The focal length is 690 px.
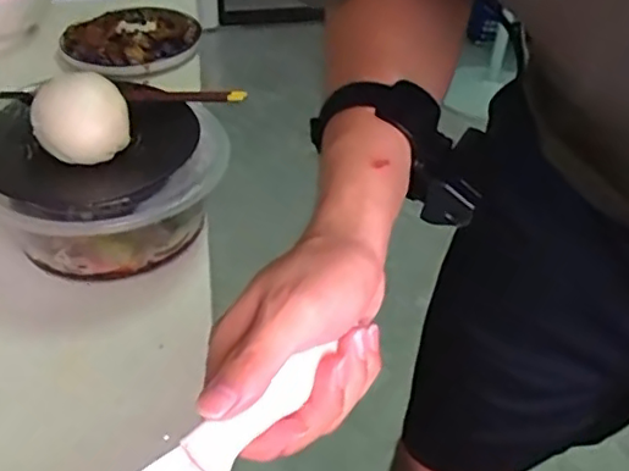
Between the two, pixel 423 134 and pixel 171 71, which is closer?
pixel 423 134

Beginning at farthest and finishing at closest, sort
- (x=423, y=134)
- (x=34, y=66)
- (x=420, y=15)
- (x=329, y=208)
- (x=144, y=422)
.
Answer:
(x=34, y=66)
(x=144, y=422)
(x=420, y=15)
(x=423, y=134)
(x=329, y=208)

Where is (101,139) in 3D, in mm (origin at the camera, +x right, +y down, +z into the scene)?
(-192, -87, 603)

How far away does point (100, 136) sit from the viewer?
23.71 inches

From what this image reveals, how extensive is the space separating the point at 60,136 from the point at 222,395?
373 mm

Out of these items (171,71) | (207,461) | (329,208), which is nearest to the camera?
(207,461)

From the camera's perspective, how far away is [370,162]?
390 millimetres

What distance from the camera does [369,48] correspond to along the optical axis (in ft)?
1.478

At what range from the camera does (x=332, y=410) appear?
1.133 ft

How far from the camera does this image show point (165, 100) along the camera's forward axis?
0.665 meters

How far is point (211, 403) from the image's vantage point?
30.4 centimetres

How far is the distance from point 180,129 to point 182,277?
13.9 centimetres

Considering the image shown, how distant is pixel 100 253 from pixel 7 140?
0.150 m

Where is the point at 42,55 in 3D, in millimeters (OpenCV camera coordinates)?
(-457, -303, 1103)

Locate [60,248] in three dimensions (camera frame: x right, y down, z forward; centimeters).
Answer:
(-22.0, 1.1, 57.6)

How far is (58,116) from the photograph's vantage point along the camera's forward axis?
1.937ft

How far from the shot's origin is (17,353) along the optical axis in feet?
1.835

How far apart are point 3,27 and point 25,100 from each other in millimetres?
425

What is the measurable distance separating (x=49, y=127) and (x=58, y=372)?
0.214 meters

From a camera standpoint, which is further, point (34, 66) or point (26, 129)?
point (34, 66)

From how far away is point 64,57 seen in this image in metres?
0.979

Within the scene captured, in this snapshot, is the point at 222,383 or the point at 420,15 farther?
the point at 420,15

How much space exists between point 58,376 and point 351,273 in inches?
12.73
